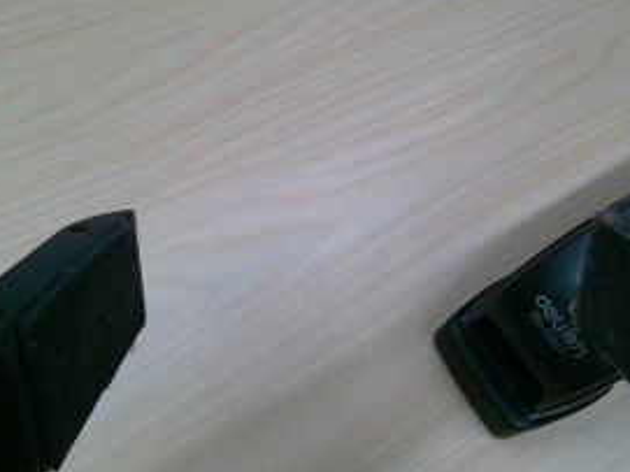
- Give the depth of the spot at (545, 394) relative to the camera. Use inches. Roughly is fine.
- Estimated at 6 inches.
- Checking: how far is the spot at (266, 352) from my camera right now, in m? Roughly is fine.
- Estimated at 0.19 meters.
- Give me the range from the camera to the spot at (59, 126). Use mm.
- Roughly 235 millimeters.
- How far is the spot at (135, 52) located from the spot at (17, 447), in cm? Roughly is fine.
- ~23 centimeters
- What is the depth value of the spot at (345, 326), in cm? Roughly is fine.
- About 20 centimeters.
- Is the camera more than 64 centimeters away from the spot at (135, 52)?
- nope
